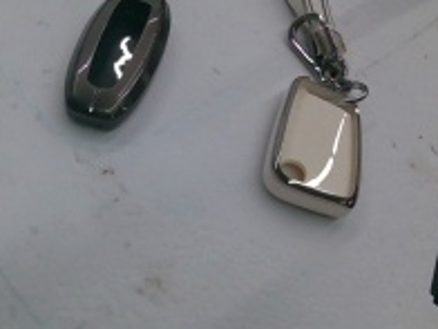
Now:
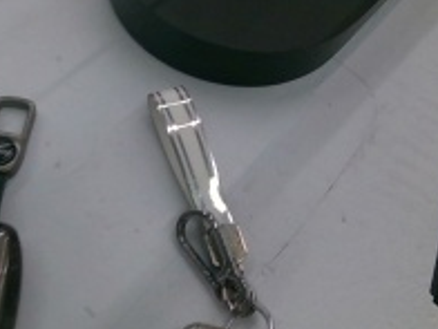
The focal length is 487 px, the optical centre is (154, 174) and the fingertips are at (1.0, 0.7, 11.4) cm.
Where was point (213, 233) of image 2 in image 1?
[320, 33]
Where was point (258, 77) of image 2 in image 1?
out of view
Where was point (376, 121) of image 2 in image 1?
out of view
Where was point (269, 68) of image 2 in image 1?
out of view
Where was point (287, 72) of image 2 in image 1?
out of view
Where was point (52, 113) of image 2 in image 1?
out of view
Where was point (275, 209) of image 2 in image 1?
[369, 38]
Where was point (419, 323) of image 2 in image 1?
out of view
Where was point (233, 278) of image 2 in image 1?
[335, 62]
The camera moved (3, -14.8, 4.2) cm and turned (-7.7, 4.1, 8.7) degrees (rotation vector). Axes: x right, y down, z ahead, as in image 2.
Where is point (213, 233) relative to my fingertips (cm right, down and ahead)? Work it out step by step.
Match in image 1: (320, 33)
Lens distortion: small
Without the rotation = (320, 33) rotated by (7.7, -4.1, -8.7) degrees = (261, -59)
Parallax in y = -59 - 233 = -292 px
Pixels from centre = -59 - 174 = -233 px
Depth = (focal length × move down - pixels from centre × move ahead) / parallax = (487 × (-14.8) - (-233) × 4.2) / (-292) = (-7207.6 - (-978.6)) / (-292) = -6229 / (-292) = 21.3 cm
Right of the camera = (x - centre x) × depth / focal length = (213 - 154) × 21.3 / 487 = 2.6 cm
Down from the camera = (y - centre y) × depth / focal length = (233 - 174) × 21.3 / 487 = 2.6 cm
From the fingertips = (right, down, depth) - fingertips = (2.6, 2.6, 21.3) - (1.0, 0.7, 11.4) = (1.6, 1.9, 9.9) cm
Would the fingertips close on that exact spot? no
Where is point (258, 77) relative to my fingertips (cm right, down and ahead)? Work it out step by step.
Match in image 1: out of view, so can't triangulate
Depth by eye ≈ 25.2 cm
Right of the camera = (x - centre x) × depth / focal length = (258 - 154) × 25.2 / 487 = 5.4 cm
Down from the camera = (y - centre y) × depth / focal length = (77 - 174) × 25.2 / 487 = -5.0 cm
From the fingertips = (right, down, depth) - fingertips = (5.4, -5.0, 25.2) - (1.0, 0.7, 11.4) = (4.4, -5.7, 13.8) cm
Would the fingertips close on that exact spot? no
